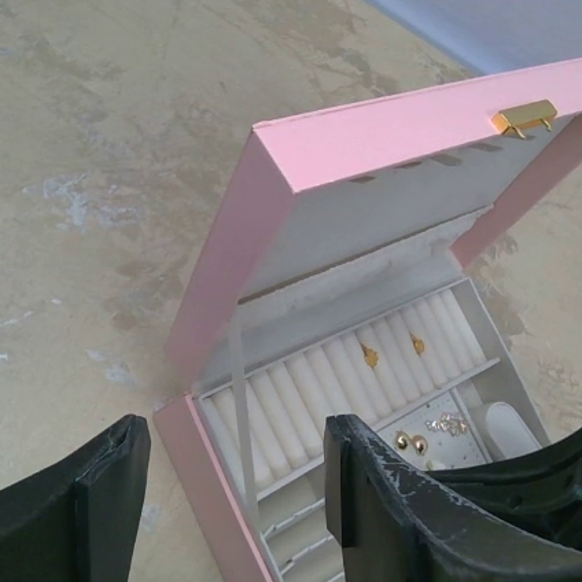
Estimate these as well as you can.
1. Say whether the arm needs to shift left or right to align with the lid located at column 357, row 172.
Right
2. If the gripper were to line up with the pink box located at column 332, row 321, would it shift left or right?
Right
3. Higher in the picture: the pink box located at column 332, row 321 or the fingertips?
The pink box located at column 332, row 321
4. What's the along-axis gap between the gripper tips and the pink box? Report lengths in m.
Approx. 0.167m
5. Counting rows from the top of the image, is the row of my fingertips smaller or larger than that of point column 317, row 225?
Larger
